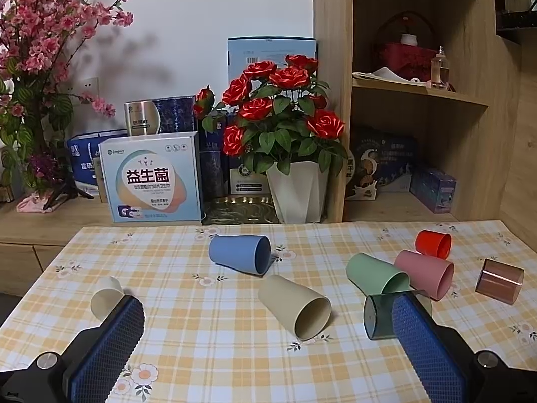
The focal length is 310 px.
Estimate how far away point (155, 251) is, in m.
0.639
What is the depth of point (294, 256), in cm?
63.0
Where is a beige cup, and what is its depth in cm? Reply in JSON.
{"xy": [300, 309], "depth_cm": 39.2}
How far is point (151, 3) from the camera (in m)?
0.827
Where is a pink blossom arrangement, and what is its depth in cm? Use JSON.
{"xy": [49, 10], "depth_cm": 64.9}
